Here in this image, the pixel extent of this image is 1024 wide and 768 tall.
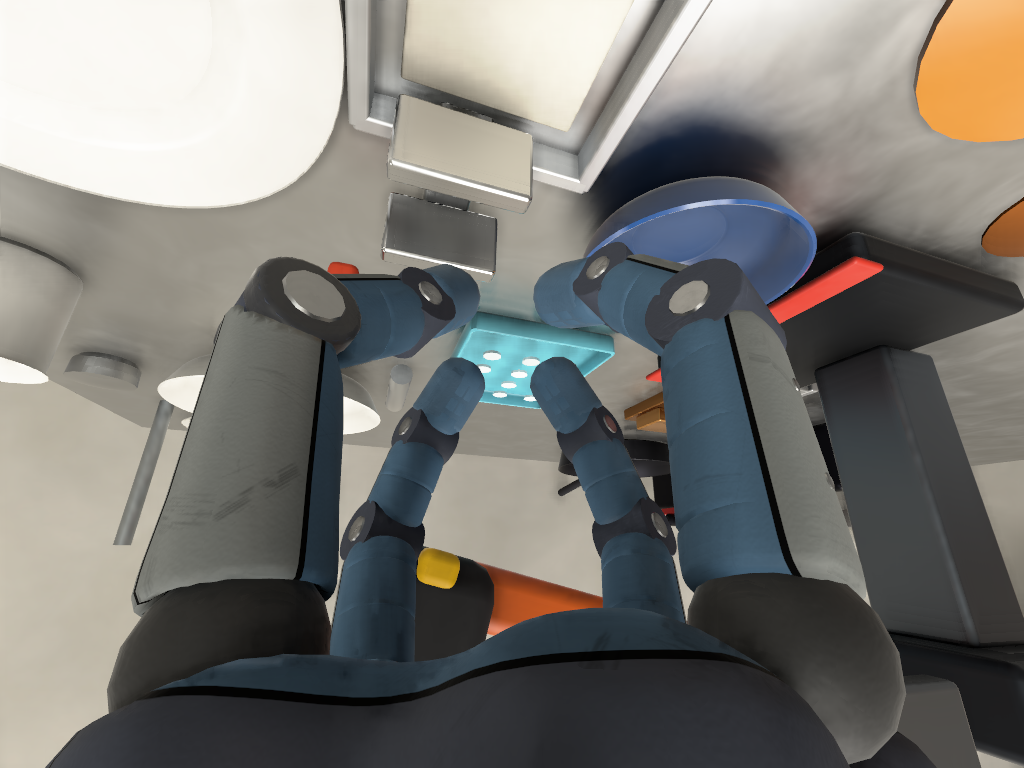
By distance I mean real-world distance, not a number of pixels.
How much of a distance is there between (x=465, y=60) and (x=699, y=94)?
11.8 centimetres

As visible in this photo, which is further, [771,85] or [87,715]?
[87,715]

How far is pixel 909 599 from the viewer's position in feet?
1.162

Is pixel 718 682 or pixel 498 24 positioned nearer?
pixel 718 682

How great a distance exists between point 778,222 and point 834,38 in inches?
3.90

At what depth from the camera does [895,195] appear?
27.4 centimetres

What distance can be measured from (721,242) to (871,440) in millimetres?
255

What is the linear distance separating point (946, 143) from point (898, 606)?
0.355 m

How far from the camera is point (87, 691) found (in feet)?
2.782

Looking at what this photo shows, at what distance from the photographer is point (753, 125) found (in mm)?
231

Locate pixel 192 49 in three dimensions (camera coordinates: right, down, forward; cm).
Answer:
(-14.7, -15.4, 19.6)

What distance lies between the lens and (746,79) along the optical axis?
208 millimetres

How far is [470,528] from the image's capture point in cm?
118.2

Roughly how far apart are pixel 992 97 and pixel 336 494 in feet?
1.096

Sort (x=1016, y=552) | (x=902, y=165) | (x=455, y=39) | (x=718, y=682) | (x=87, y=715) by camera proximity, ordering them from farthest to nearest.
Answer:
(x=1016, y=552)
(x=87, y=715)
(x=902, y=165)
(x=455, y=39)
(x=718, y=682)

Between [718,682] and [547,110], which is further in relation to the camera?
[547,110]

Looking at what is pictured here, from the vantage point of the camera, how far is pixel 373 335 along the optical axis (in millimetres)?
82

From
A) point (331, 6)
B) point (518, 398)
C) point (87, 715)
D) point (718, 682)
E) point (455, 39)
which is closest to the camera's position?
point (718, 682)

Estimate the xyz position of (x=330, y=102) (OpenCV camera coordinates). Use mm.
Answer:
(-87, -135, 206)

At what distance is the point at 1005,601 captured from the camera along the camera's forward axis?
33.7cm

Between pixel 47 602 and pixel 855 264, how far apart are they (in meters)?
1.415

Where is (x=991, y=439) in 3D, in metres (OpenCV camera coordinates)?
(0.949, 0.110, 0.846)

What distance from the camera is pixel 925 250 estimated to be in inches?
12.71
